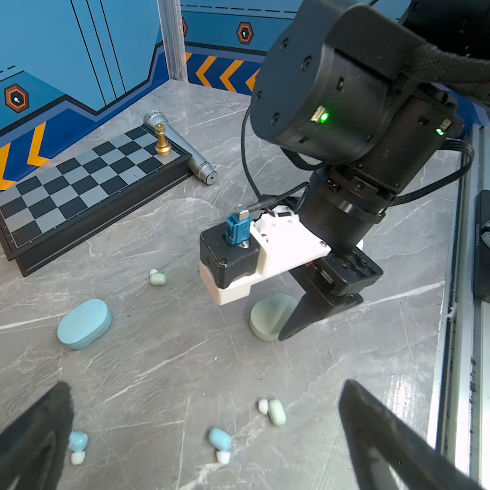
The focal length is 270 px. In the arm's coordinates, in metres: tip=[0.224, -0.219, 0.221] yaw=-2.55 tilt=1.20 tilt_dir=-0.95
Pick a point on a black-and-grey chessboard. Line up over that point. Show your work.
Black-and-grey chessboard: pixel (70, 199)
Where the gripper would land: (221, 463)
Offset right in the image: about -0.224 m
Offset up in the image: about 0.312 m
Image right, in the arm's axes = (cos(yaw), sin(yaw)) = (cos(-2.55), sin(-2.55)) = (-0.830, -0.558)
Image up, in the arm's axes = (-sin(yaw), cos(yaw)) = (0.558, -0.830)
Move = offset right * image right + offset up * image up = -0.224 * (-0.830, -0.558) + 0.312 * (0.558, -0.830) = (0.360, -0.134) m
New position = tip + move = (0.224, -0.219) + (0.360, -0.134) = (0.584, -0.353) m
Length of the move = sqrt(0.360^2 + (-0.134)^2) = 0.384 m
Lined up before the move (within 0.02 m)? 0.384 >= 0.02, so no
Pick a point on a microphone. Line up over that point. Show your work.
Microphone: pixel (201, 167)
Where the gripper would land: (221, 463)
Offset right in the image: about -0.017 m
Offset up in the image: about 0.384 m
Image right, in the arm's axes = (cos(yaw), sin(yaw)) = (cos(-2.55), sin(-2.55)) = (-0.830, -0.558)
Image up, in the arm's axes = (-sin(yaw), cos(yaw)) = (0.558, -0.830)
Move = offset right * image right + offset up * image up = -0.017 * (-0.830, -0.558) + 0.384 * (0.558, -0.830) = (0.228, -0.309) m
New position = tip + move = (0.224, -0.219) + (0.228, -0.309) = (0.452, -0.528) m
Length of the move = sqrt(0.228^2 + (-0.309)^2) = 0.384 m
Lined up before the move (within 0.02 m)? 0.384 >= 0.02, so no
